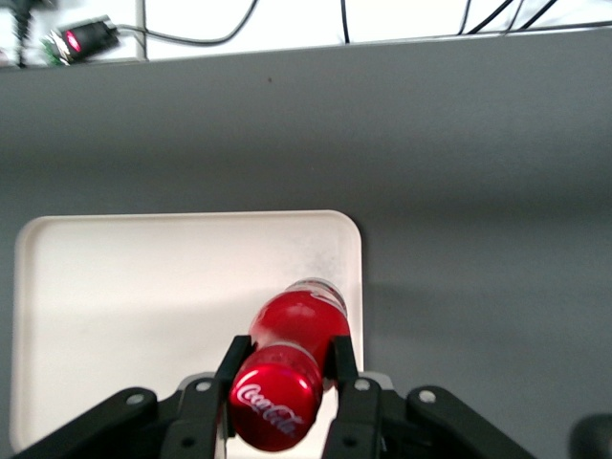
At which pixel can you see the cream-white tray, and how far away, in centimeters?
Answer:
(144, 316), 41.0 cm
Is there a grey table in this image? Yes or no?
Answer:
yes
